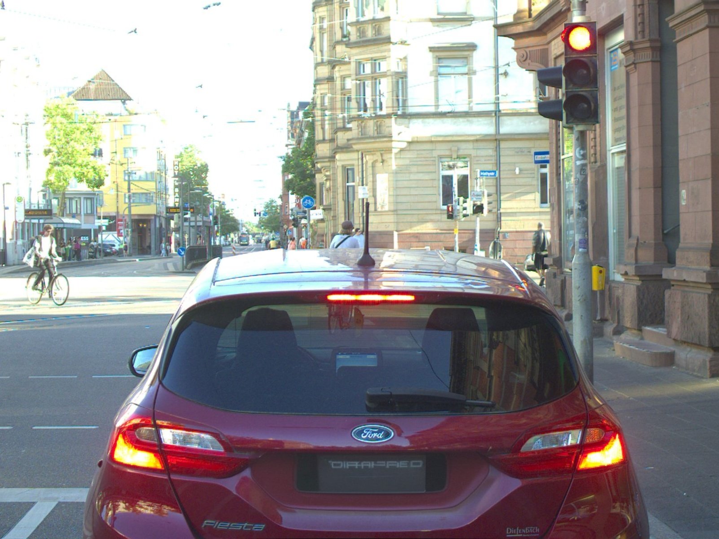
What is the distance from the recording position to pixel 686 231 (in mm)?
17324

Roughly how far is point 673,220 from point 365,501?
13.6 metres

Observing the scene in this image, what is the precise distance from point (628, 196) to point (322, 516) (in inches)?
631

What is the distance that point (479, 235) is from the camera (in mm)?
62597

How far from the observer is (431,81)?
6261 centimetres

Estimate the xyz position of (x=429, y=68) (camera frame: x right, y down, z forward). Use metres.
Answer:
(2.86, -8.15, 62.63)

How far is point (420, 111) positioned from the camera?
62.6m

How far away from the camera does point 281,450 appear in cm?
416

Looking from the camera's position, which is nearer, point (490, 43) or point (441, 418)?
point (441, 418)

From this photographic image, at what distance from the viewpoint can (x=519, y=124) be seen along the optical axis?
62.3m

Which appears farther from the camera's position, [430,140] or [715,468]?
[430,140]

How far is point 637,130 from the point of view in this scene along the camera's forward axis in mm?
19043

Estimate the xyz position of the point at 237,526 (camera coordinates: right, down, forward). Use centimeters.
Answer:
(-33, 70, 420)

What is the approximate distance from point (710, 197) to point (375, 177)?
175ft

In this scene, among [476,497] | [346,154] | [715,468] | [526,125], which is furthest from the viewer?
[346,154]

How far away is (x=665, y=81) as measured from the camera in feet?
56.6

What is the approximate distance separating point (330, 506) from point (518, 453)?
53cm

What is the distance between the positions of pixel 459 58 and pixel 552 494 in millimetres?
59267

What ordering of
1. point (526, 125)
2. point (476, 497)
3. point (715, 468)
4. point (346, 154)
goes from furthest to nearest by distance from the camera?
point (346, 154) > point (526, 125) > point (715, 468) > point (476, 497)

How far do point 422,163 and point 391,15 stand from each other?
614 centimetres

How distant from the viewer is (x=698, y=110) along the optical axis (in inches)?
606

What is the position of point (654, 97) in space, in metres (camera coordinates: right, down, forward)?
(3.32, -1.92, 17.29)

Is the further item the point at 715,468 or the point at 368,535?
the point at 715,468
